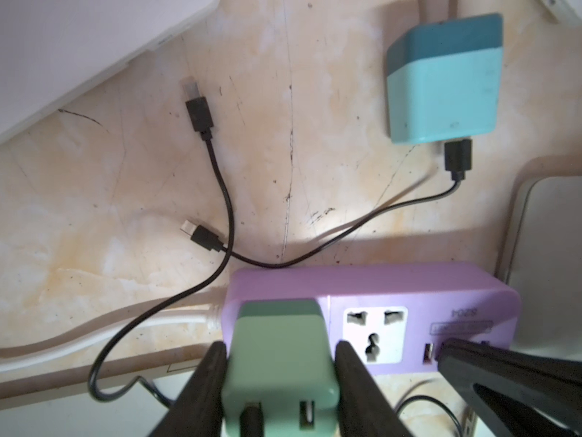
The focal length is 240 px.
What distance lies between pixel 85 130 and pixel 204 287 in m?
0.103

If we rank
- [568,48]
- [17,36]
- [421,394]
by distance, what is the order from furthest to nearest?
[421,394]
[568,48]
[17,36]

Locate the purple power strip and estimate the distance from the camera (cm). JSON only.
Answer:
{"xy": [455, 295], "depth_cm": 13.2}

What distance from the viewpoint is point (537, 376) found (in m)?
0.112

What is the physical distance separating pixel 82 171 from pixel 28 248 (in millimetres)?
59

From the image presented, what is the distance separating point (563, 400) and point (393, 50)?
0.505 ft

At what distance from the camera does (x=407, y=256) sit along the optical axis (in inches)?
6.24

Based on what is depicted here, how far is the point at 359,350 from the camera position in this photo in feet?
0.447

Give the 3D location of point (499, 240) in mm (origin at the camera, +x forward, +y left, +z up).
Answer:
(160, -130, -13)

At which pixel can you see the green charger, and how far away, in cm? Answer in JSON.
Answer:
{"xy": [277, 329], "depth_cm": 10.4}

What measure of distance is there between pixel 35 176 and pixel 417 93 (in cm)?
20.0

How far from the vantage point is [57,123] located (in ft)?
0.400

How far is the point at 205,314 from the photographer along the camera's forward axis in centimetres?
15.7

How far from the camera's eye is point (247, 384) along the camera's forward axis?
8.1 cm

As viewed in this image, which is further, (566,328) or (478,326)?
(566,328)

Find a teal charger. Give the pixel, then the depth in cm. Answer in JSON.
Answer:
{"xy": [443, 75], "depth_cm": 10.8}

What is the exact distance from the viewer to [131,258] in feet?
0.474

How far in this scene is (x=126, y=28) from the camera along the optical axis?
0.336ft

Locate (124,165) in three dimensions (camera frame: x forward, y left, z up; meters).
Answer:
(0.130, 0.092, 0.027)

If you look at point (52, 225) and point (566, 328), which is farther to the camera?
point (566, 328)

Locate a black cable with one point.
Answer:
(224, 197)
